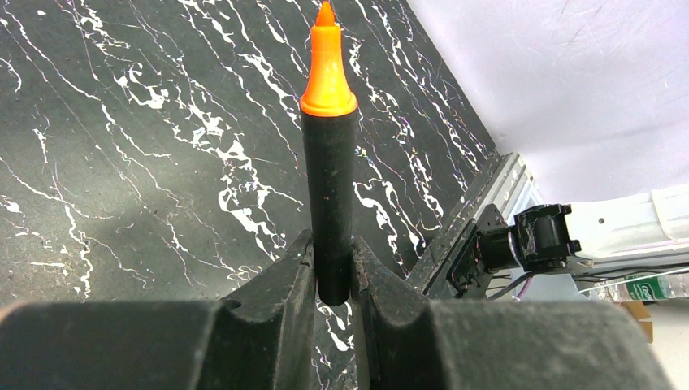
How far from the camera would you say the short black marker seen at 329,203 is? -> ~0.106 m
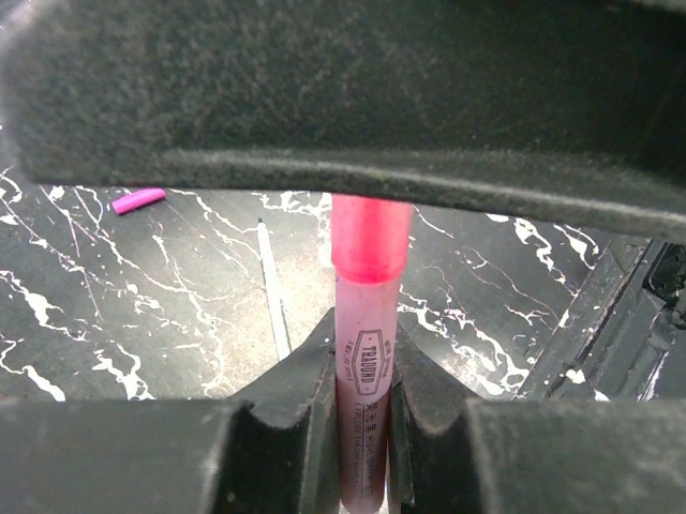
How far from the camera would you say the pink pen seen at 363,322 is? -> ~0.084 m
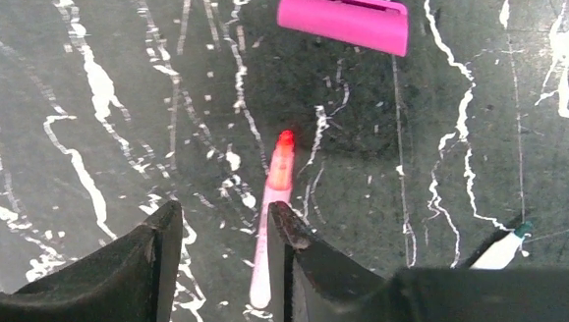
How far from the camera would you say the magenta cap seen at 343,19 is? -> ~0.134 m
